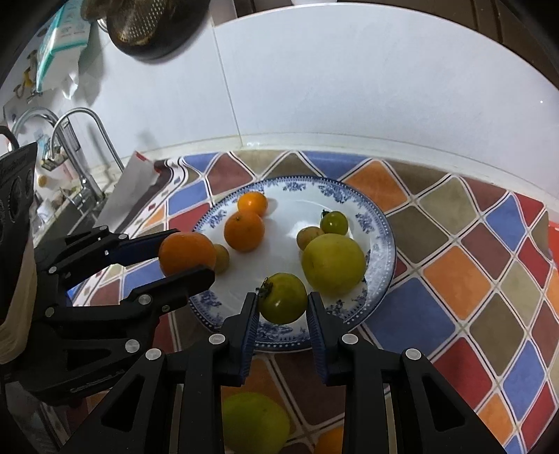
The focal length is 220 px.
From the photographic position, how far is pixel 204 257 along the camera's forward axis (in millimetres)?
135

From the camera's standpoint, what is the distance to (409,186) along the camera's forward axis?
0.23 metres

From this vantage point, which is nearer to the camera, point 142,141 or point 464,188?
point 464,188

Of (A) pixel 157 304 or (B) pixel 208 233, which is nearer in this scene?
(A) pixel 157 304

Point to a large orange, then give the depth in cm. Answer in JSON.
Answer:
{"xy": [187, 253], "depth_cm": 13.0}

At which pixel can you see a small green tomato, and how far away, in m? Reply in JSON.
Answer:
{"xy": [334, 222], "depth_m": 0.204}

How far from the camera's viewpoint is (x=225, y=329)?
0.278 feet

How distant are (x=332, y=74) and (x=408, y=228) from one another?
0.20m

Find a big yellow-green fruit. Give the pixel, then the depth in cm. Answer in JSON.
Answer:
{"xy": [334, 264], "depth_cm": 15.1}

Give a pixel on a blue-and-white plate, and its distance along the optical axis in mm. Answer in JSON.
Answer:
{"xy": [381, 224], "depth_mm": 206}

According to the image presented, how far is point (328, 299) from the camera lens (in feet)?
0.56

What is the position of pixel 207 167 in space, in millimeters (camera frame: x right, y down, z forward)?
(-126, -122, 331)

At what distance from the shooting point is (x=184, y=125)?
12.46 inches

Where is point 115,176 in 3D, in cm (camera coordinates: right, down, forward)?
(-49.9, -19.1, 48.0)

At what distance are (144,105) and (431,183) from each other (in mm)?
500

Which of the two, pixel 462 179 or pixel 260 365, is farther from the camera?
pixel 462 179

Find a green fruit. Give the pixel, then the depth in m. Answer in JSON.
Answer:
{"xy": [255, 423], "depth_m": 0.084}

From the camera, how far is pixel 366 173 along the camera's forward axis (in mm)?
247

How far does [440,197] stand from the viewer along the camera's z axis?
217mm

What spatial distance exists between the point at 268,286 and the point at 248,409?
0.07 metres

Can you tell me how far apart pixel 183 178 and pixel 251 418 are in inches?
15.34

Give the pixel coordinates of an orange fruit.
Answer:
[330,440]

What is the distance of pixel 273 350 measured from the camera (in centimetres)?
14.2
